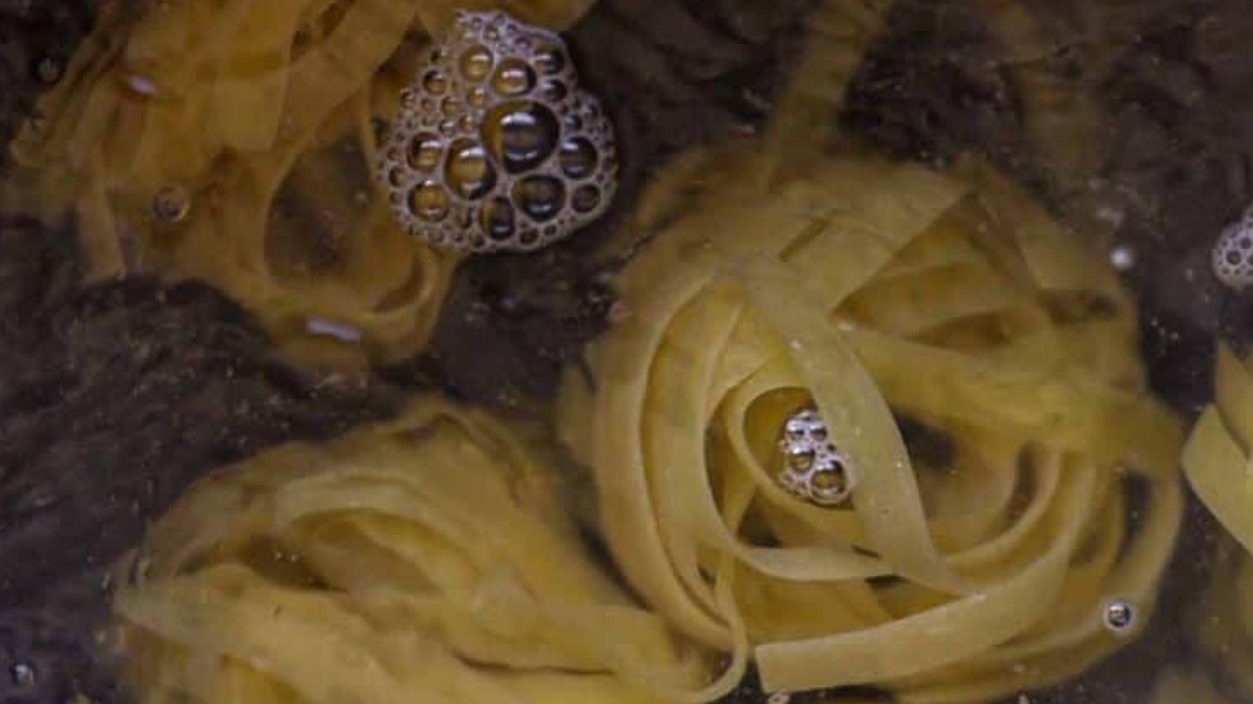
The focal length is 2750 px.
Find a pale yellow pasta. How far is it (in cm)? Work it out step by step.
Location: (906, 399)
Endpoints: (691, 159), (1062, 677)
Span in the image = √((1062 - 691)² + (677 - 159)²) = 637 px
Real span ≈ 6.7 cm
Depth = focal length × real span / span in the image = 2750 × 6.7 / 637 = 28.9 cm
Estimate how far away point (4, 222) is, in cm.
27.0
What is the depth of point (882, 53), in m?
0.28
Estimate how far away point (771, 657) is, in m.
0.29
